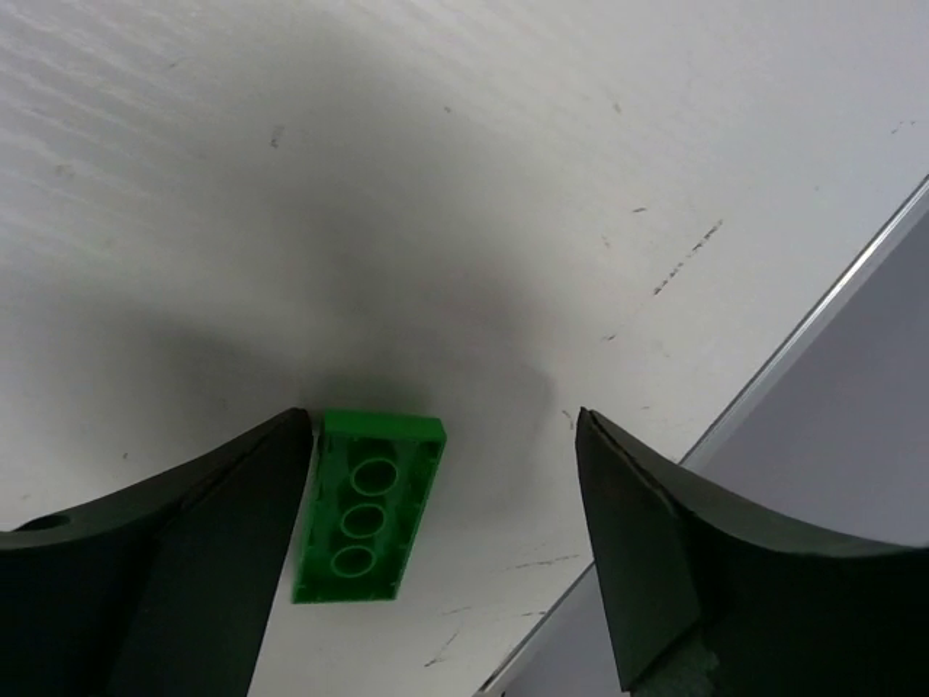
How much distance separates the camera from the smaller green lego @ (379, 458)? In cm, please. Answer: 14.2 centimetres.
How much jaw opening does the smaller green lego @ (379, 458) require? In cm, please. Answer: 3.0 centimetres.
